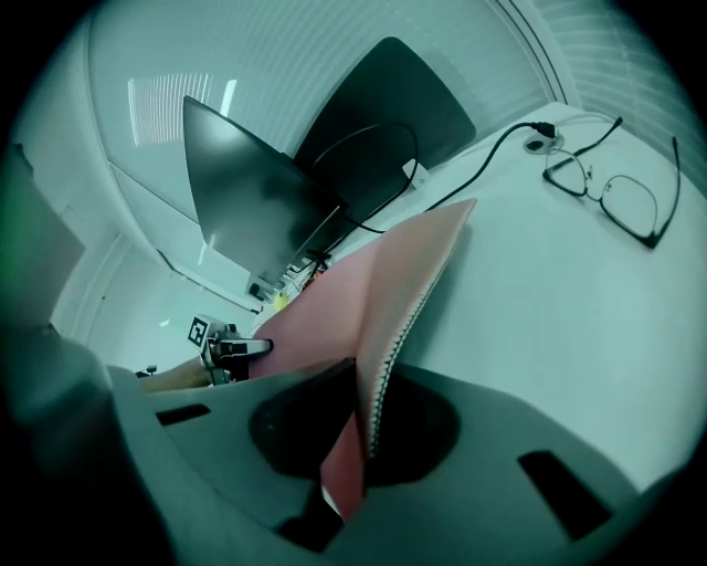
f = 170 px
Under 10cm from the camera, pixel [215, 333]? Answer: no
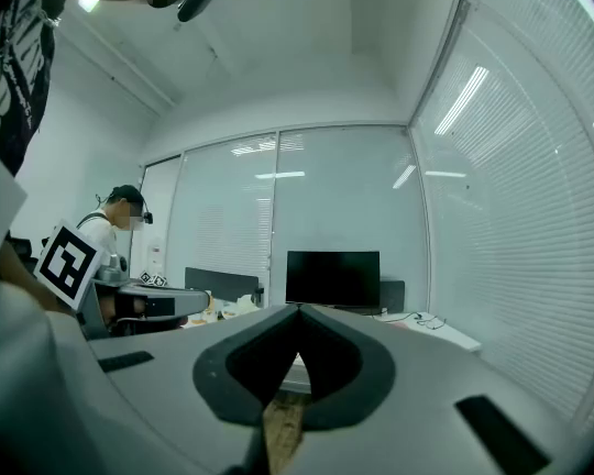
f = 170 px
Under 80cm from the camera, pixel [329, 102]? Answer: no
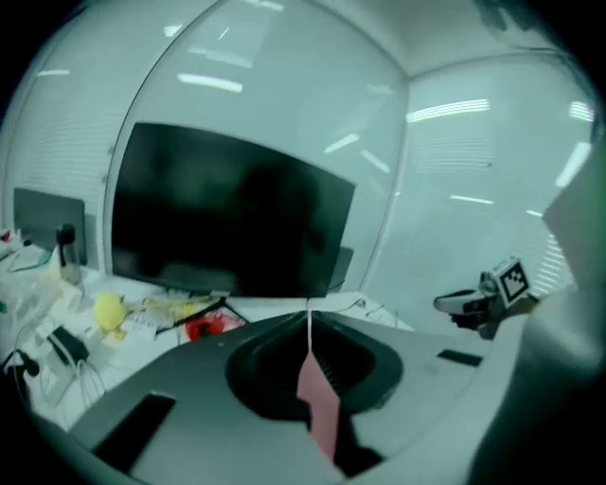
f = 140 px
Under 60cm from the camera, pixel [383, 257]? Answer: no
